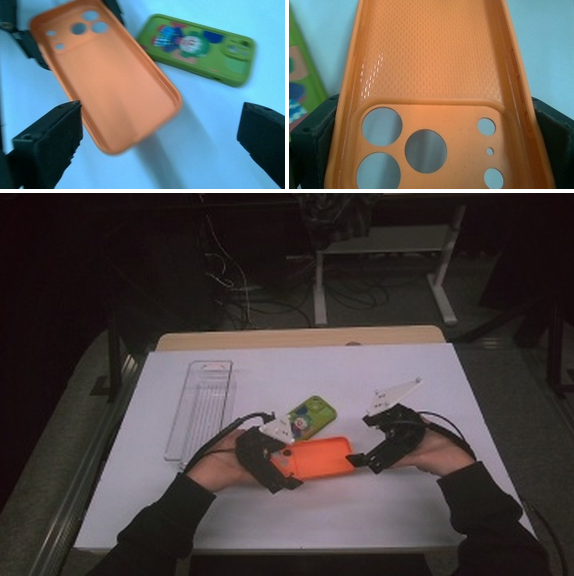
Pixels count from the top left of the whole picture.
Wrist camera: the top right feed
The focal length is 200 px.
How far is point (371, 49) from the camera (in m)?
0.092
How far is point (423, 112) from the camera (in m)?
0.079
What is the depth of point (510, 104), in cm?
8.0
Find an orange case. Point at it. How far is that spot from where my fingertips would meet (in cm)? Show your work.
Where the fingertips would meet: at (429, 104), depth ~ 11.4 cm
Orange case: at (429, 63), depth ~ 8.9 cm
Forward = object depth - fingertip depth = 8.9 - 11.4 = -2.5 cm
Right of the fingertips ~ -0.2 cm
Down from the fingertips ~ -2.0 cm
Distance = sqrt(forward**2 + right**2 + down**2) = sqrt((-2.5)**2 + (-0.2)**2 + (-2.0)**2) = 3.2 cm
